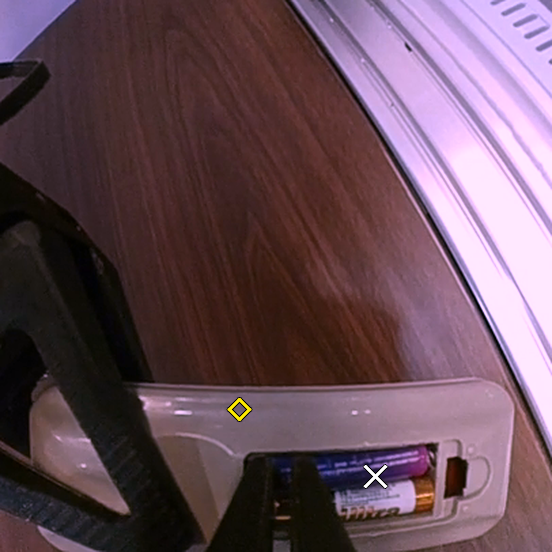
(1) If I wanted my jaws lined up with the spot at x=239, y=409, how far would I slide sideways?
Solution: 10 mm to the left
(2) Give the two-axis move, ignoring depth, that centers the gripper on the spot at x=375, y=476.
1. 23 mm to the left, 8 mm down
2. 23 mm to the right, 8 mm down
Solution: 2. 23 mm to the right, 8 mm down
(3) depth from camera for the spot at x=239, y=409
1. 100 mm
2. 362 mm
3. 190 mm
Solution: 1. 100 mm
